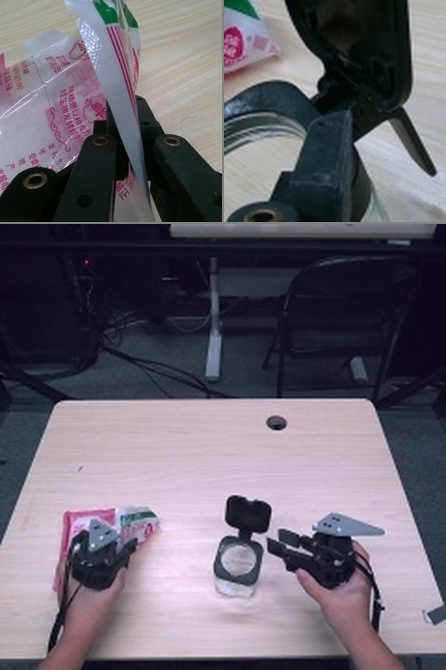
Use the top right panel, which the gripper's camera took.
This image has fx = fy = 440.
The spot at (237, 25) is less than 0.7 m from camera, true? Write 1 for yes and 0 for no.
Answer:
1
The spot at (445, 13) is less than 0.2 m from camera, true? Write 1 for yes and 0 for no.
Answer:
0
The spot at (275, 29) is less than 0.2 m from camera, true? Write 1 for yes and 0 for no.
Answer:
0
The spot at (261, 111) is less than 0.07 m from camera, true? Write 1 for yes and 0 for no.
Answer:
0
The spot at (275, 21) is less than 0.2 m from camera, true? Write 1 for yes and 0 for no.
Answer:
0
